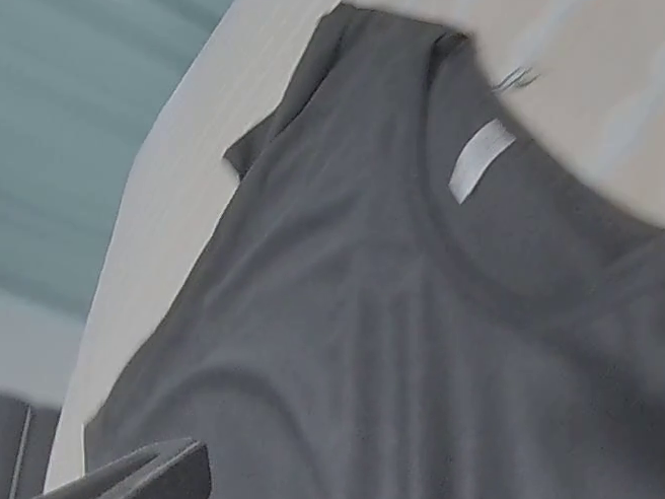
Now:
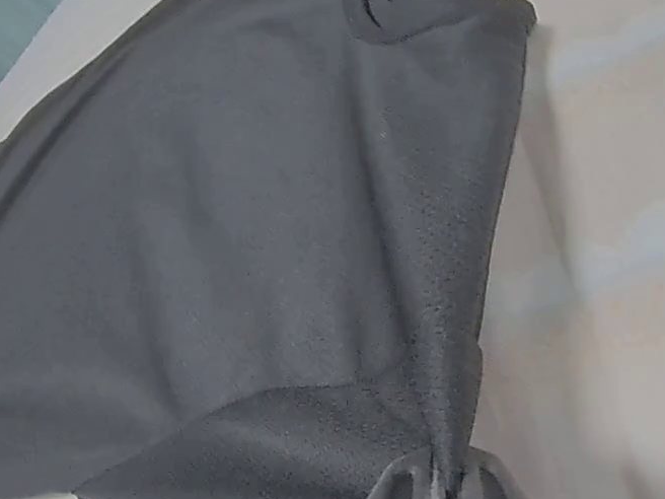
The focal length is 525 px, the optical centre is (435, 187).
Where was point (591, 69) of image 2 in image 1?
out of view
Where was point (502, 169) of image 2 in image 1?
out of view
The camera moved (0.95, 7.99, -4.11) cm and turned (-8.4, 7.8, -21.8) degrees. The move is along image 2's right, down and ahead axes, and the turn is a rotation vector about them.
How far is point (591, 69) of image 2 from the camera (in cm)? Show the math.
Same point in image 1: out of view, so can't triangulate
Depth by eye ≈ 17.5 cm
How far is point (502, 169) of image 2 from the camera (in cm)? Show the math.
Same point in image 1: out of view, so can't triangulate
Depth by eye ≈ 15.3 cm
